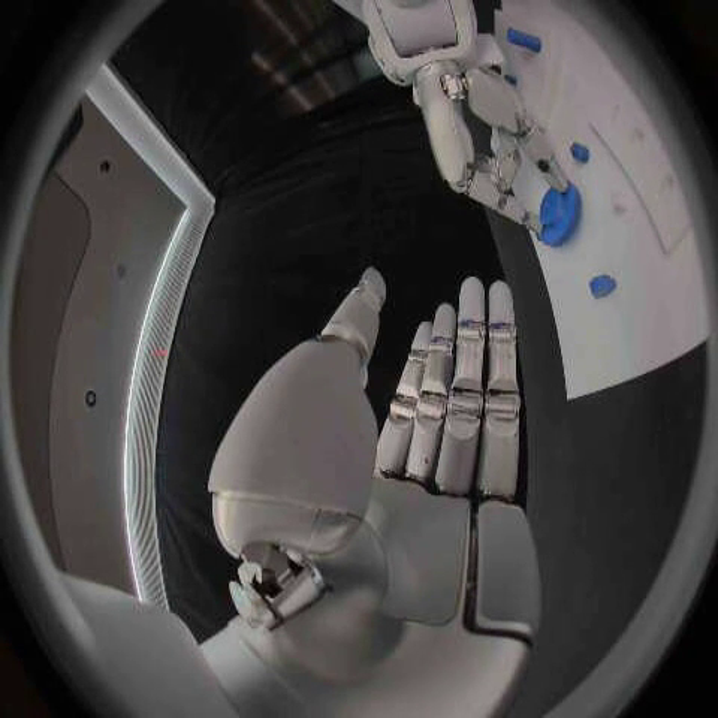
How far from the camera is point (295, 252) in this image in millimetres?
904

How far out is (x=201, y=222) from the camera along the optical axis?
114.9 centimetres

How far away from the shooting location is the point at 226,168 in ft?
3.835

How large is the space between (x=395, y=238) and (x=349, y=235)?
21.5 cm

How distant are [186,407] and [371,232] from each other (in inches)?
45.15

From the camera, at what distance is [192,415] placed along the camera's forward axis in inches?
30.48

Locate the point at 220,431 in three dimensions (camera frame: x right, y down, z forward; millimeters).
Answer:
(-610, 246, 721)

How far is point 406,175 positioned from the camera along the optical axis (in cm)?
90.4

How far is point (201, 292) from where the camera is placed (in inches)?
39.35

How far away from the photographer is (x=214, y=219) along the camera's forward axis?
1233mm

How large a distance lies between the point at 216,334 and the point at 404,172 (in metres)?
1.208

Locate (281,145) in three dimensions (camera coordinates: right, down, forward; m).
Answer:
(-0.647, -1.365, 1.191)

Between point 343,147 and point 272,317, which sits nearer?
point 272,317

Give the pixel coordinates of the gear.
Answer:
(555, 214)

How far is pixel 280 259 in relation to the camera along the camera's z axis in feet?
2.990

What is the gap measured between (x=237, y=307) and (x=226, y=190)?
1.150 m

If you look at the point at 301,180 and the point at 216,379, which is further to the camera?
the point at 301,180
